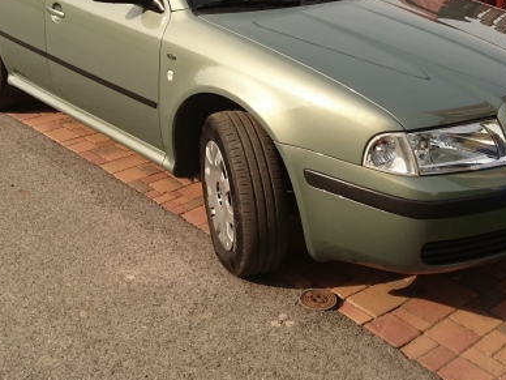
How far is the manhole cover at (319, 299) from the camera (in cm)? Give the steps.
Endpoints: (298, 300), (339, 300)
Actual span ≈ 17.4 cm
Apparent span = 339 - 298 = 41 px
Focal length ≈ 750 px
Distance = focal length * actual span / apparent span = 750 * 17.4 / 41 = 318.3 cm
